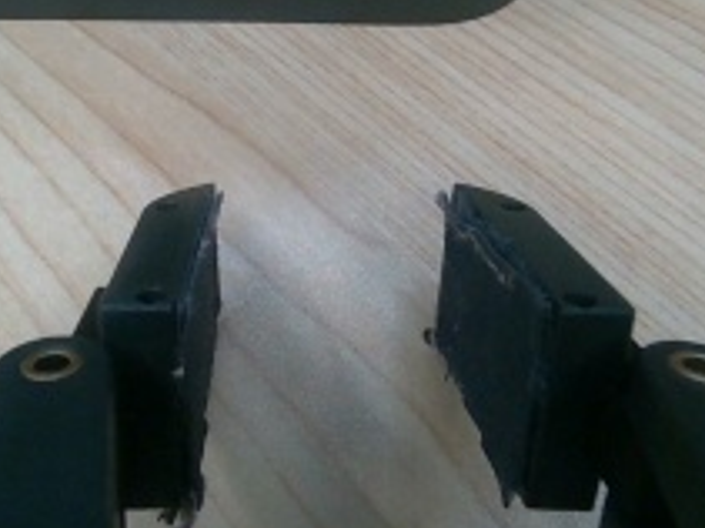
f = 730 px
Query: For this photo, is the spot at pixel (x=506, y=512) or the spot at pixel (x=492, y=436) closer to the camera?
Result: The spot at pixel (x=492, y=436), by the look of it.
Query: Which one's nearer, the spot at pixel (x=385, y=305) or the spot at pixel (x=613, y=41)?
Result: Should be the spot at pixel (x=385, y=305).
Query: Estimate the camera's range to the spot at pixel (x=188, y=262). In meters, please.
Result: About 0.072 m from the camera.
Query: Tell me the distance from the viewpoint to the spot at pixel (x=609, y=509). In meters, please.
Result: Close to 0.075 m.
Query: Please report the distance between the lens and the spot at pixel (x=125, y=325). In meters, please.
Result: The spot at pixel (x=125, y=325) sits about 0.064 m away.
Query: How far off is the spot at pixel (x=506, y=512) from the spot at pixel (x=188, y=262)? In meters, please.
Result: Straight line: 0.059 m.
